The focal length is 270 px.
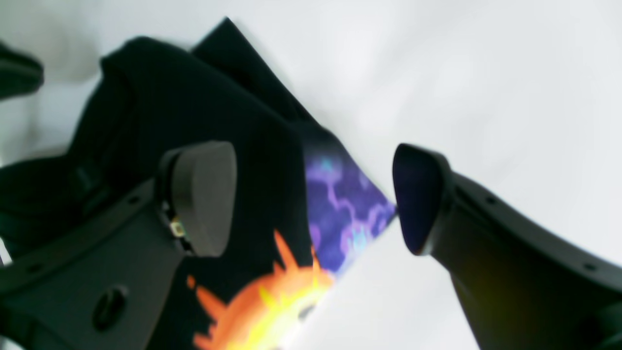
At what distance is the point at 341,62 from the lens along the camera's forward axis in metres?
0.23

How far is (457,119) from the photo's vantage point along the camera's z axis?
22.3cm

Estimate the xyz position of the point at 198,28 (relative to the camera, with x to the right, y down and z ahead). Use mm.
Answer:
(-105, -136, 246)

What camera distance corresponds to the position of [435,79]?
0.23 metres

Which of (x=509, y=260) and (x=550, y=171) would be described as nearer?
(x=509, y=260)

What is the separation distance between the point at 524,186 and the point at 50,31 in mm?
451

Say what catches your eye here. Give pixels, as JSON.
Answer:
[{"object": "cloth", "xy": [194, 97]}]

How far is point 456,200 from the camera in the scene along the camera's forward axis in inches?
2.85

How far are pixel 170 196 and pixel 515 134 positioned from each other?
0.26 m

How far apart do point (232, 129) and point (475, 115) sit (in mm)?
200

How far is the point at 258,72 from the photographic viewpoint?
0.23 metres

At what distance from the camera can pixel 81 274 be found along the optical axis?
52 mm

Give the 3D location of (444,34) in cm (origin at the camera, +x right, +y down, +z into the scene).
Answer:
(11.4, -12.0, 22.6)

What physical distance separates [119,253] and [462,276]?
0.09m

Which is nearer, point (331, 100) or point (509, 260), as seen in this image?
point (509, 260)

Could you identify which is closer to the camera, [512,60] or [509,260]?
[509,260]

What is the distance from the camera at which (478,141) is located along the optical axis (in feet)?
0.72

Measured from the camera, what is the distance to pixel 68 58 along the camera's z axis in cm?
24.8
